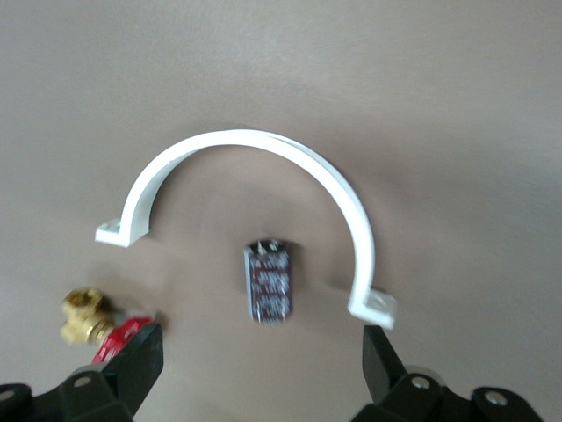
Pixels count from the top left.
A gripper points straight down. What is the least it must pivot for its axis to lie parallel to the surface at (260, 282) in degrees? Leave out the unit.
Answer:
85
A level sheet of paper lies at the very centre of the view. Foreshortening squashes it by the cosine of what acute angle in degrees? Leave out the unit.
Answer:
21
